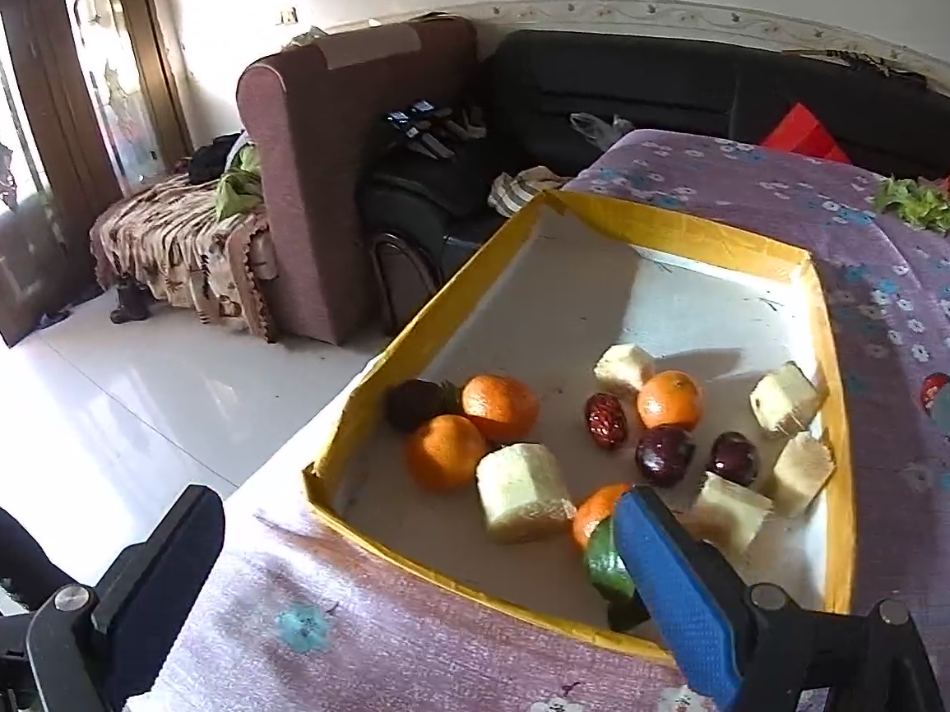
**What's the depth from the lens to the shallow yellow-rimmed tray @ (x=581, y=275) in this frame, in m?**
around 0.351m

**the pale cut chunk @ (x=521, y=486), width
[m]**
around 0.033m

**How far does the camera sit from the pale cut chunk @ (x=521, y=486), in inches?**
around 7.3in

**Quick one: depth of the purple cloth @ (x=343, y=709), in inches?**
around 5.9in

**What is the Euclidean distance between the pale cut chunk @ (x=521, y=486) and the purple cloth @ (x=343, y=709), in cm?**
around 11.1cm

